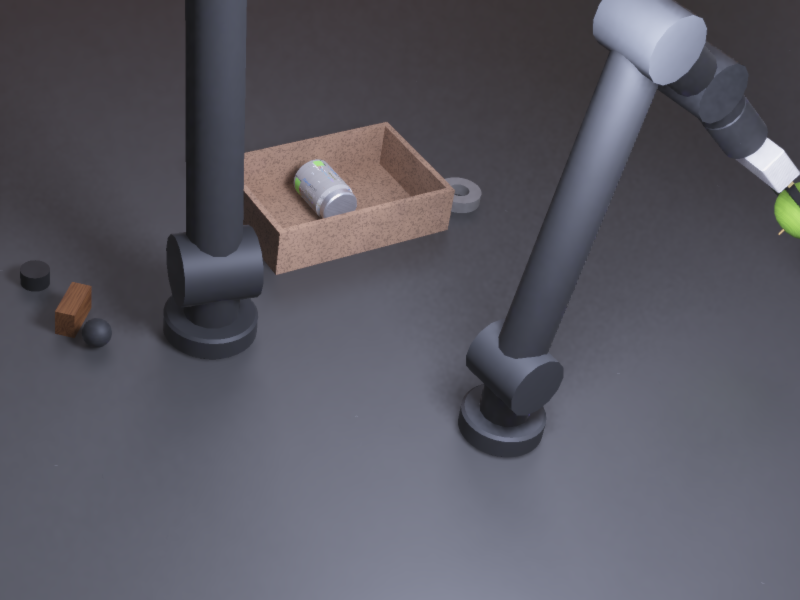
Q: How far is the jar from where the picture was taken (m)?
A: Roughly 2.31 meters.
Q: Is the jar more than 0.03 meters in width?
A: Yes
